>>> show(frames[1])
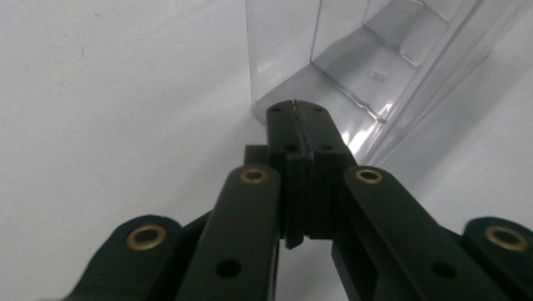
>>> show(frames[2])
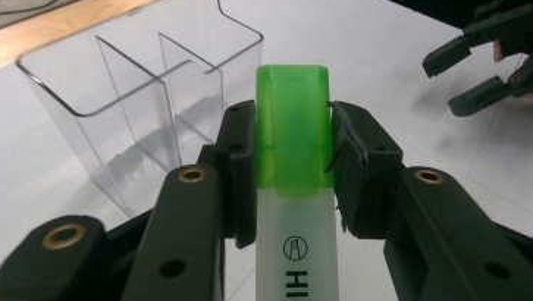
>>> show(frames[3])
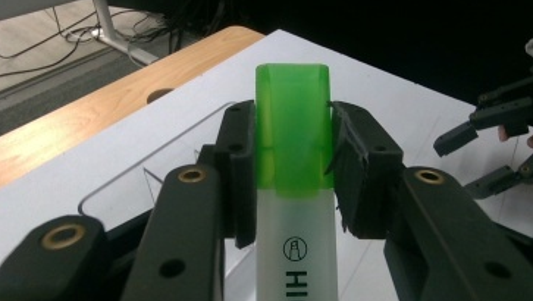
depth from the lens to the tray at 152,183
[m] About 0.313 m.
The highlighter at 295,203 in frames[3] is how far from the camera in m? About 0.096 m.
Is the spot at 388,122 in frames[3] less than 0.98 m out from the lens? Yes.
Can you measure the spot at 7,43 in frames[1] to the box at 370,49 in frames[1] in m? About 0.188 m.
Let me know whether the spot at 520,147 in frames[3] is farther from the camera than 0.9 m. No.
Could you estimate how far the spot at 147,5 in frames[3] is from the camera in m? About 1.746 m.
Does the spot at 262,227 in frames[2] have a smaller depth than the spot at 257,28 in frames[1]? Yes.
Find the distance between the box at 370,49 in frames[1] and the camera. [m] About 0.168 m.
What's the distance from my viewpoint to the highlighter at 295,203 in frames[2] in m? About 0.094 m.
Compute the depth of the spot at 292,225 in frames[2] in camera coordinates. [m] About 0.093 m.
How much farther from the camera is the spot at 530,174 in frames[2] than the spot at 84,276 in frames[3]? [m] 0.222 m.
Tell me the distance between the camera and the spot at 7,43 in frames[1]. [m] About 0.167 m.
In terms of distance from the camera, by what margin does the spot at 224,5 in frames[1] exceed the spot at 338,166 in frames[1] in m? About 0.096 m.
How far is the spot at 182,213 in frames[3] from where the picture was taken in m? About 0.063 m.
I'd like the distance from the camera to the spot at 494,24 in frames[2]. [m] About 0.277 m.
